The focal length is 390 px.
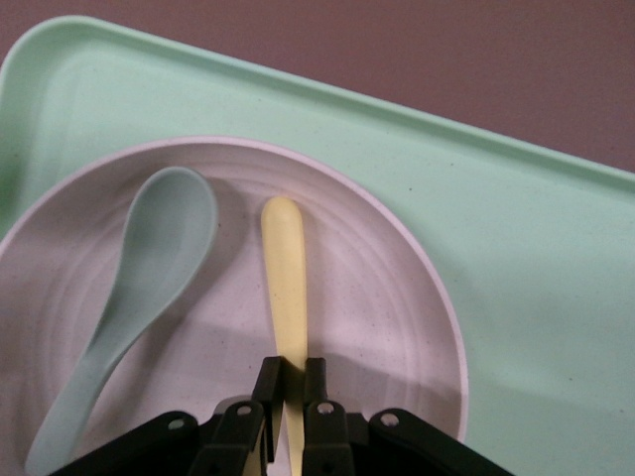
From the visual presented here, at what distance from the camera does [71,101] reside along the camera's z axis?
17.3 cm

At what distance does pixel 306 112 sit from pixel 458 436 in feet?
0.48

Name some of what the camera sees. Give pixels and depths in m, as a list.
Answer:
- pale-yellow fork [286, 277]: 0.160 m
- plate [397, 297]: 0.166 m
- grey-green spoon [148, 269]: 0.156 m

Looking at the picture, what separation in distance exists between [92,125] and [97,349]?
99 mm

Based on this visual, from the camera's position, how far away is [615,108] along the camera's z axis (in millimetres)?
162

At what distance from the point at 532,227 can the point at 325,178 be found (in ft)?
0.31

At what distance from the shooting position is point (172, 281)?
0.15 meters

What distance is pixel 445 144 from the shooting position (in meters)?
0.17

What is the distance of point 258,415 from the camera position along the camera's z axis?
11.5cm

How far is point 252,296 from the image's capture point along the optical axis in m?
0.17

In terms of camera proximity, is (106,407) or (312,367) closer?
(312,367)

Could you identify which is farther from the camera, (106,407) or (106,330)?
(106,407)

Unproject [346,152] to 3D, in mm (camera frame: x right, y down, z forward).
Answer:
(12, -38, 168)

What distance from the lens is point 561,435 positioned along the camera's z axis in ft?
0.55

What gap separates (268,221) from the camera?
0.16 meters

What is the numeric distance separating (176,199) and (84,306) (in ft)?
0.22

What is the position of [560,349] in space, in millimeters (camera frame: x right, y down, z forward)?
(105, 48, 167)
